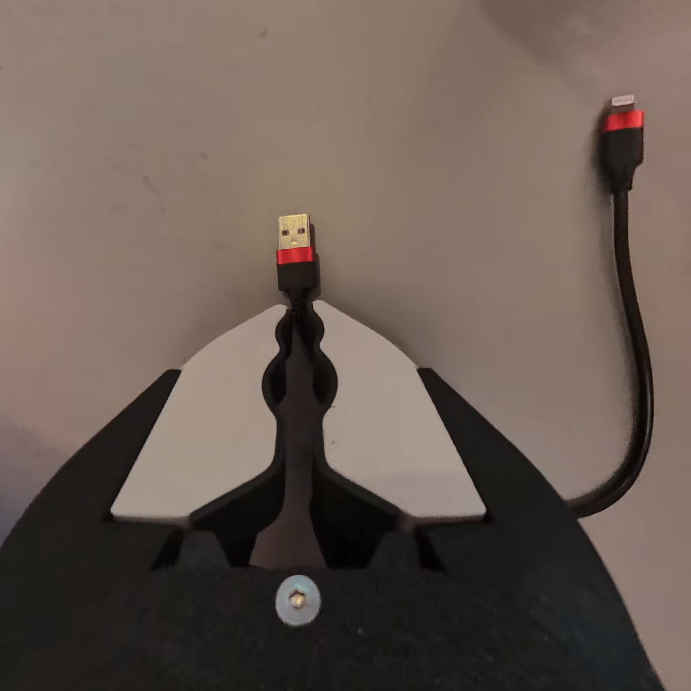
i need the depth for the point at column 169, row 273
A rough figure will do. That's 15cm.
i need the depth for the point at column 506, row 629
A rough figure will do. That's 5cm.
i need the depth for the grey table seen at column 145, row 80
A rough figure will do. That's 15cm.
i need the depth for the point at column 84, row 319
A rough figure will do. That's 15cm.
i need the depth for the point at column 466, row 471
A rough figure will do. That's 7cm.
i need the depth for the point at column 276, row 250
A rough figure will do. That's 15cm.
From this vantage point, how far off is the point at column 294, row 134? A rough figure will do. I'd say 15cm.
